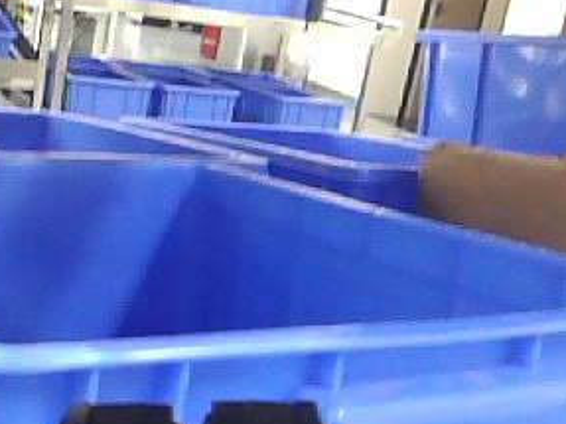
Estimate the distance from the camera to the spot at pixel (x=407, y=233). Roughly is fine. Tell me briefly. The spot at pixel (x=407, y=233) sits 55 cm from the camera.
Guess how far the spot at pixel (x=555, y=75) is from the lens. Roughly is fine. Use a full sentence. Measured from the camera, the spot at pixel (x=555, y=75) is 130 cm away.
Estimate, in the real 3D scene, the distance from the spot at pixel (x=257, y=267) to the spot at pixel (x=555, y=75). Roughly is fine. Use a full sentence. The 3D distance between the spot at pixel (x=257, y=267) and the spot at pixel (x=555, y=75) comes to 77 cm.
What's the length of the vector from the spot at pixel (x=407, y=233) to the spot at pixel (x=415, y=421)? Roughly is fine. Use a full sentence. Measured point to point, the spot at pixel (x=407, y=233) and the spot at pixel (x=415, y=421) are 25 cm apart.
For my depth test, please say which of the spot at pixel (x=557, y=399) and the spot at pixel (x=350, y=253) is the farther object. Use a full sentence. Between the spot at pixel (x=350, y=253) and the spot at pixel (x=557, y=399), the one that lies farther from the camera is the spot at pixel (x=350, y=253).
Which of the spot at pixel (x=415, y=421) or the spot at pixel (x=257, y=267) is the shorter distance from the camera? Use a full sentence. The spot at pixel (x=415, y=421) and the spot at pixel (x=257, y=267) differ in depth, and the closer of them is the spot at pixel (x=415, y=421).
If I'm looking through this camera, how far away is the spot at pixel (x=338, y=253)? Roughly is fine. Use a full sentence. Along the camera's viewing axis, the spot at pixel (x=338, y=253) is 59 cm out.
